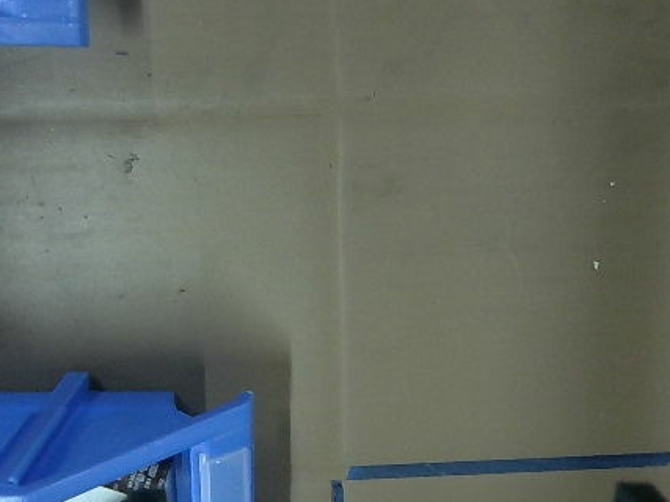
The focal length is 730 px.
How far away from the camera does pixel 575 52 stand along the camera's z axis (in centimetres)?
42.0

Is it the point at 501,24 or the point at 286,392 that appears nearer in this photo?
the point at 501,24

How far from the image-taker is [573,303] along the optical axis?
458 mm

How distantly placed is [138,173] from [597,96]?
0.274 metres

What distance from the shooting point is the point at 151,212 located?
43.2cm

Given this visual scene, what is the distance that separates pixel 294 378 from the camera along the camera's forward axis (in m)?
0.462

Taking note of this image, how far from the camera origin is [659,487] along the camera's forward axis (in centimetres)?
49.4

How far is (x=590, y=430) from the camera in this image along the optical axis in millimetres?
481

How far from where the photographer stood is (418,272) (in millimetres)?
449

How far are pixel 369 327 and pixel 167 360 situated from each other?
0.421 ft

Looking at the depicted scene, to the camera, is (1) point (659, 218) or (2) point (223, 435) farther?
(1) point (659, 218)

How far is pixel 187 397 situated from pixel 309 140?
0.180 m

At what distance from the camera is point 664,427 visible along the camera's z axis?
0.483 meters

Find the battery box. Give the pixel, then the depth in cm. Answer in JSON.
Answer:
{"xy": [32, 454], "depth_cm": 35.5}

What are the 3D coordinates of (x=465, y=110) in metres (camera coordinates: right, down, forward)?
(0.077, -0.083, 0.425)

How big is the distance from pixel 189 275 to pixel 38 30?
6.45 inches

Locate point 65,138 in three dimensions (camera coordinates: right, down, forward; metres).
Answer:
(-0.156, -0.065, 0.419)

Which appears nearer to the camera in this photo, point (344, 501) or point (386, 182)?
point (386, 182)
